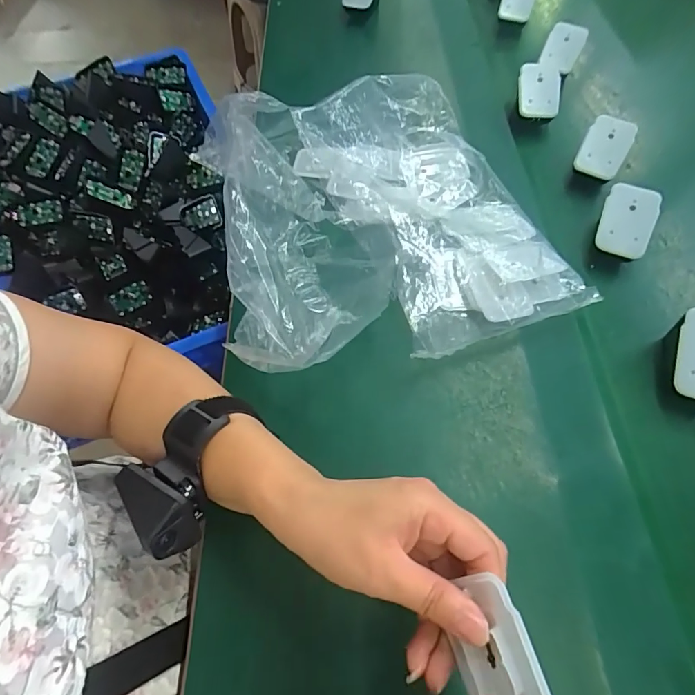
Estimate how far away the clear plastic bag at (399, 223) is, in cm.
38.7
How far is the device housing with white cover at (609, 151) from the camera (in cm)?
42.6
